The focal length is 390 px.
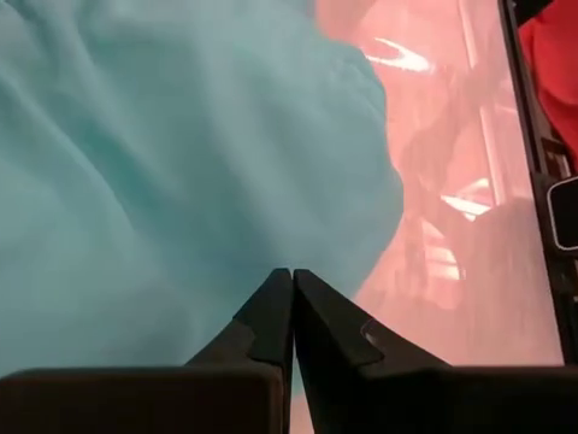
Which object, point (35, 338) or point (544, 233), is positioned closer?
point (35, 338)

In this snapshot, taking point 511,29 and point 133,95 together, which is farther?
point 511,29

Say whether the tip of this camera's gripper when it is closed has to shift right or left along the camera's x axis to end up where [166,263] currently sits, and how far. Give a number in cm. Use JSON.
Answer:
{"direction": "left", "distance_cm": 4.3}

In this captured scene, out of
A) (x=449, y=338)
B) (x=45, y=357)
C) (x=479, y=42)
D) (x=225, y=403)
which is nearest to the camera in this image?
(x=225, y=403)

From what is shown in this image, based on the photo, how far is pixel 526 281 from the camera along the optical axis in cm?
24.1

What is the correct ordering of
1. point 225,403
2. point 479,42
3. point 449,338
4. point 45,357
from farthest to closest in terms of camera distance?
point 479,42 → point 449,338 → point 45,357 → point 225,403

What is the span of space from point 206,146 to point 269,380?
120mm

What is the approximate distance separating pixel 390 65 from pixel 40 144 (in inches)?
8.23

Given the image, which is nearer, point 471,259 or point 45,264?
point 45,264

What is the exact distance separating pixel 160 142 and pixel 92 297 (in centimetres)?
5.9

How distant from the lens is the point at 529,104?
30.5 cm

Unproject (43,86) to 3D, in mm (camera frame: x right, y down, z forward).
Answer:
(-86, -46, 130)

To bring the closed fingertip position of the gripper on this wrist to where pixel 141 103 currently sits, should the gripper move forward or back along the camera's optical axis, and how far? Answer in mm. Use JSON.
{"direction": "forward", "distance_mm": 31}

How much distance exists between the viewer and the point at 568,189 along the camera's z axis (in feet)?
0.825

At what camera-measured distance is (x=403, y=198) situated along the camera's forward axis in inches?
8.71

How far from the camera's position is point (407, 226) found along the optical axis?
0.216m

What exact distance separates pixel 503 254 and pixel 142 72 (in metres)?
0.219

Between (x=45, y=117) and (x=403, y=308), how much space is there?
17.5cm

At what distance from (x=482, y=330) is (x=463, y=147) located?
113 mm

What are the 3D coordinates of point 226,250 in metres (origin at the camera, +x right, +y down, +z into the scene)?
(-0.023, 0.012, 0.143)

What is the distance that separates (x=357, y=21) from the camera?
253 mm

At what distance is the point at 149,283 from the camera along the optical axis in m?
0.126

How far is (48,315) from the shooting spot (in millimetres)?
111

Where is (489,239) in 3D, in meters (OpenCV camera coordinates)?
(0.117, 0.013, 0.239)

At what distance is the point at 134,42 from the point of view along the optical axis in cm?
14.2

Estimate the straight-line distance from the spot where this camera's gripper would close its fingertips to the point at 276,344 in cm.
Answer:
4.5

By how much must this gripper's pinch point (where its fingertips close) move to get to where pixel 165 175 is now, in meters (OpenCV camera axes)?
(-0.045, -0.035, 0.027)
